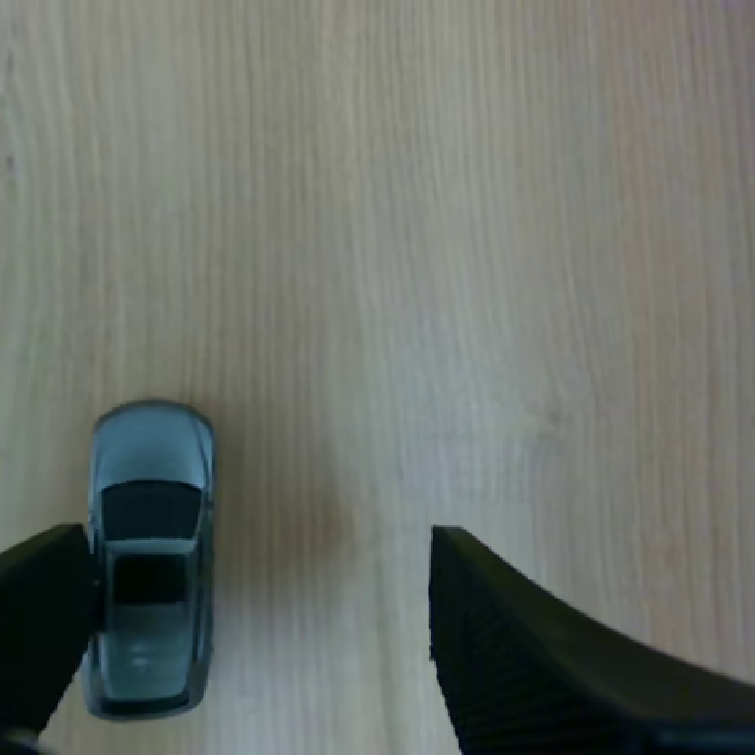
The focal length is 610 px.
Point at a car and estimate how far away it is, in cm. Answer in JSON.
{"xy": [147, 659], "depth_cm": 12.5}
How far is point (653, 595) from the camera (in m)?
0.168
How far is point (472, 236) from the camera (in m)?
0.162
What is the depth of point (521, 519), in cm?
16.1
